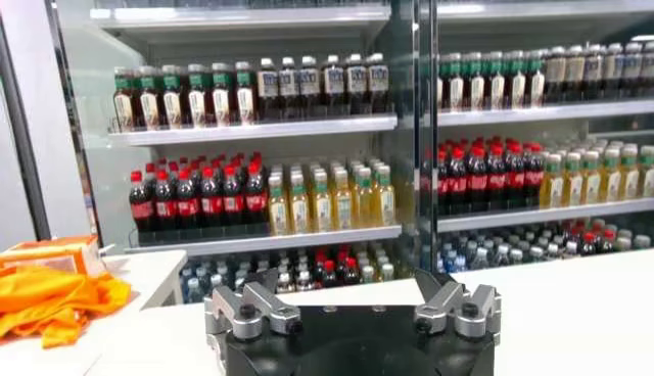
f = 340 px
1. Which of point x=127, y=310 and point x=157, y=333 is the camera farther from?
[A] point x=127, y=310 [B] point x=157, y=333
[A]
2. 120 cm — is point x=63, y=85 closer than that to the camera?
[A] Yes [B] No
[A]
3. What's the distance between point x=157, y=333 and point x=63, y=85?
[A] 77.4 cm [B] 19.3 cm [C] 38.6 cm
[A]
